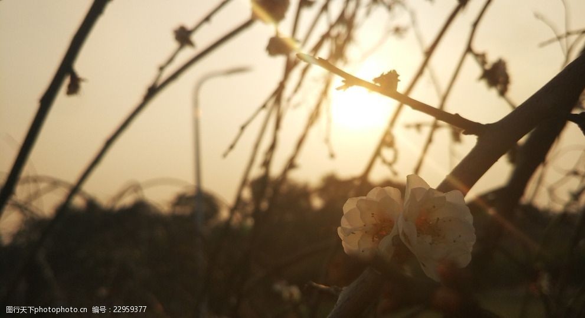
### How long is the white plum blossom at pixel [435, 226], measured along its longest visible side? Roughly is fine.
~31 mm.

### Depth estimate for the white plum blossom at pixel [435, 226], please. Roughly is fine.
~246 mm.

